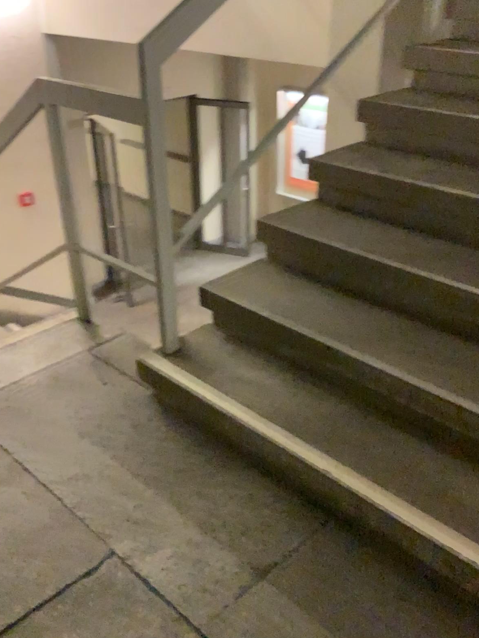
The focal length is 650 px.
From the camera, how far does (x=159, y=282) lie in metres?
2.04

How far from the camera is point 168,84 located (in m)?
4.02

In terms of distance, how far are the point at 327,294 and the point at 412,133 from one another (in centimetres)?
73

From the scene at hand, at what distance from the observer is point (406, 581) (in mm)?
1544

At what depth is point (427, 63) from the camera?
262 centimetres

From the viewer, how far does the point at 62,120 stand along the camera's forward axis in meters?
2.31

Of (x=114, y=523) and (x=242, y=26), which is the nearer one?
(x=114, y=523)

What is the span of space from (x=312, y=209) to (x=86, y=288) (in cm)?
92

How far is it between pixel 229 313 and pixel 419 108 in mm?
1032

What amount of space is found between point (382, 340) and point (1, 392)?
4.28 ft

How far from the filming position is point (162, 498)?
70.9 inches

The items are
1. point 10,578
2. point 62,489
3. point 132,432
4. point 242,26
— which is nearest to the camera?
point 10,578

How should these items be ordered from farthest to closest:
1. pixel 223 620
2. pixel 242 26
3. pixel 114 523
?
pixel 242 26, pixel 114 523, pixel 223 620

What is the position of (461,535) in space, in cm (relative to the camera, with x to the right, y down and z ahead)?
(50, 49, 147)

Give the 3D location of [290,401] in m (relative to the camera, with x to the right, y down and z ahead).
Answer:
(0.15, 0.24, 1.92)

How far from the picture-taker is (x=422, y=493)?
1588mm

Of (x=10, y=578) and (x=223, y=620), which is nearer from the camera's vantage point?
(x=223, y=620)

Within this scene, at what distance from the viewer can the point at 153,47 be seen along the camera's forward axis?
67.6 inches

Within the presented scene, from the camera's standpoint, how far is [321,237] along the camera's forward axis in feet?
7.18

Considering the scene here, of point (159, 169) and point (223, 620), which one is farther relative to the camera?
point (159, 169)

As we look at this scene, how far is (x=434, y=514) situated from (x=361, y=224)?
1.12 metres

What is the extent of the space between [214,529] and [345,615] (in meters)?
0.40

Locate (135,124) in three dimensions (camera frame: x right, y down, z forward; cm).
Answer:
(-33, -62, 207)
